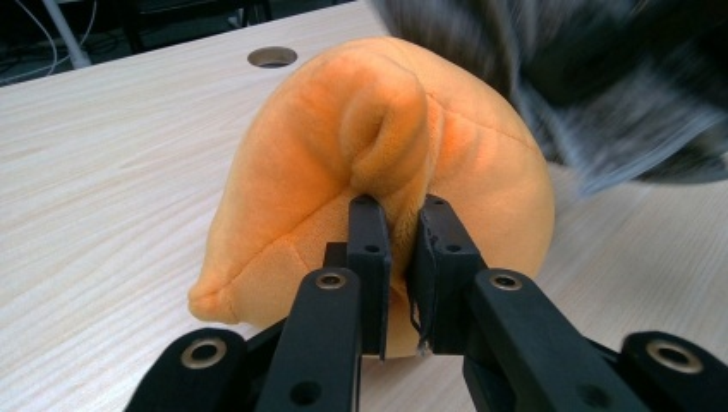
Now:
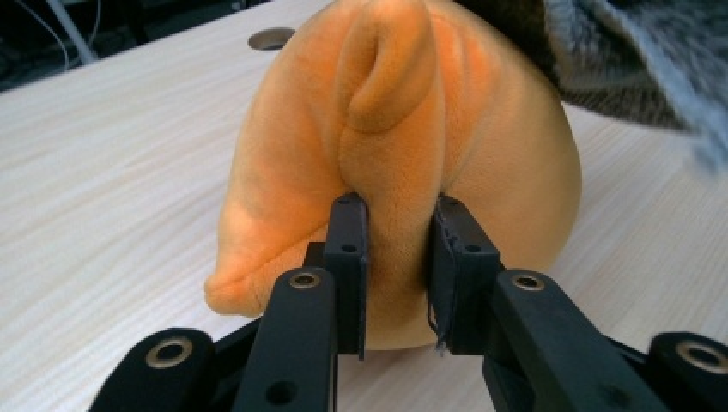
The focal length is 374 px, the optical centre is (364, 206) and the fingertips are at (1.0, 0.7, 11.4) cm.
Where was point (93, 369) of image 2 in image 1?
[78, 361]
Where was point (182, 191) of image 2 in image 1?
[177, 194]
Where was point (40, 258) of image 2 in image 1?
[29, 251]
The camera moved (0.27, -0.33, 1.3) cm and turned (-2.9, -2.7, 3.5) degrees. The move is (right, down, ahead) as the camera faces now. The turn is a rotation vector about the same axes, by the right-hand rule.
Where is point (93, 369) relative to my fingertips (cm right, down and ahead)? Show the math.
Same point in image 1: (78, 361)
Lens distortion: small
Without the rotation = (78, 361) rotated by (2.9, 2.7, -3.5) degrees = (119, 350)
Parallax in x = 119 - 93 = 26 px
Pixels from centre = 119 - 364 = -245 px
Depth = (focal length · move right - pixels from centre · move ahead) / parallax = (374 · 0.27 - (-245) · 1.3) / 26 = (100.98 - (-318.5)) / 26 = 419.48 / 26 = 16.1 cm
Right of the camera ≈ -11.8 cm
Down from the camera ≈ 7.1 cm
From the fingertips = (right, down, depth) - fingertips = (-11.8, 7.1, 16.1) - (1.0, 0.7, 11.4) = (-12.8, 6.4, 4.7) cm
Between the fingers? no
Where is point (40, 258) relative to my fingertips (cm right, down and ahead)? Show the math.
Same point in image 1: (29, 251)
Lens distortion: small
Without the rotation = (29, 251) rotated by (2.9, 2.7, -3.5) degrees = (64, 249)
Parallax in x = 64 - 40 = 24 px
Pixels from centre = 64 - 364 = -300 px
Depth = (focal length · move right - pixels from centre · move ahead) / parallax = (374 · 0.27 - (-300) · 1.3) / 24 = (100.98 - (-390)) / 24 = 490.98 / 24 = 20.5 cm
Right of the camera ≈ -18.0 cm
Down from the camera ≈ 2.9 cm
From the fingertips = (right, down, depth) - fingertips = (-18.0, 2.9, 20.5) - (1.0, 0.7, 11.4) = (-19.0, 2.2, 9.1) cm
Between the fingers? no
